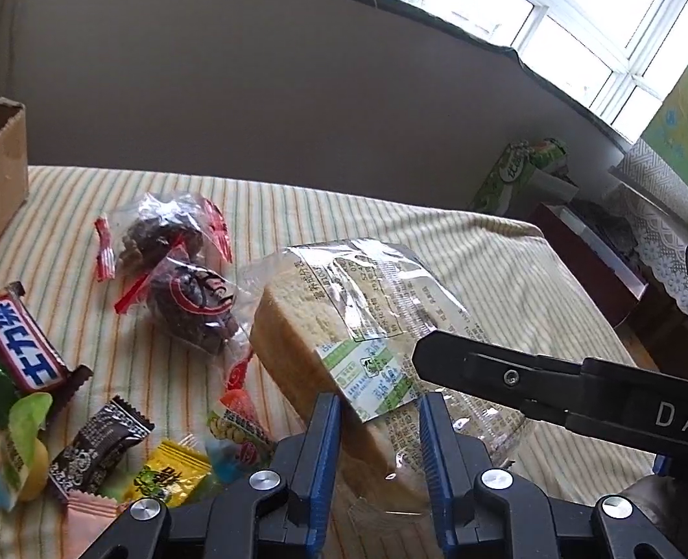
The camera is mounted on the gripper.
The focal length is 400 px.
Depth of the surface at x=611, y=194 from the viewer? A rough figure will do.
42 in
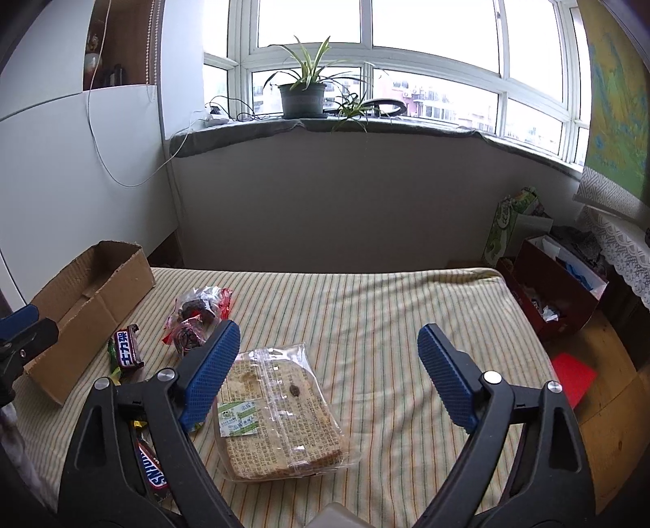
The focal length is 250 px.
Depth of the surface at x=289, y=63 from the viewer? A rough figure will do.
43 in
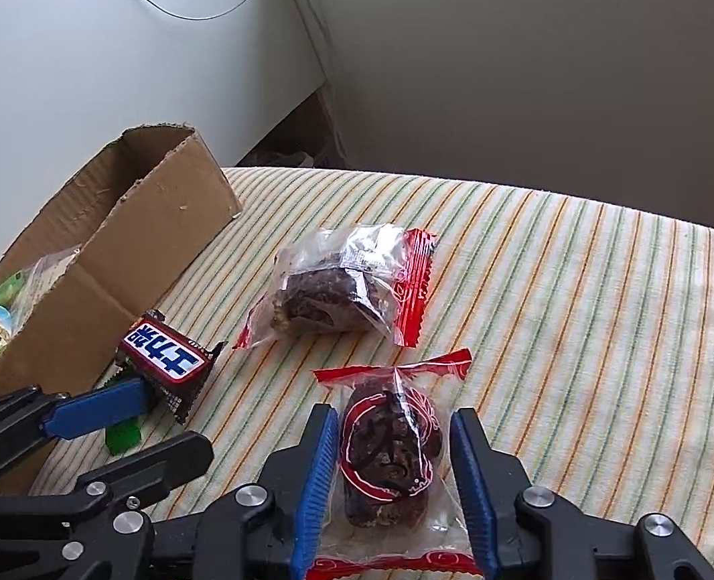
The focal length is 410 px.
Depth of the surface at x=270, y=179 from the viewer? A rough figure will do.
11 in
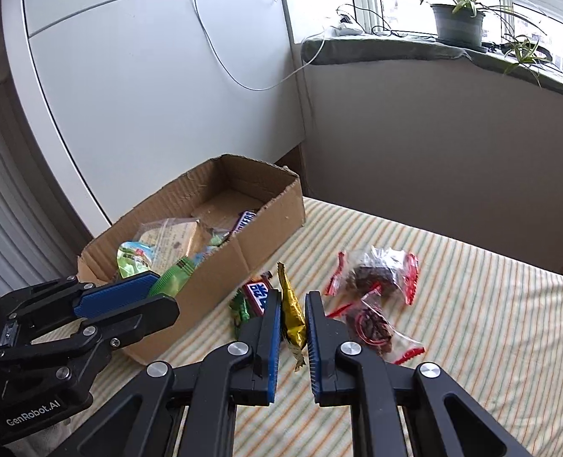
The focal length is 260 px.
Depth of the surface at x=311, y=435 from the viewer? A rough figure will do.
6 in
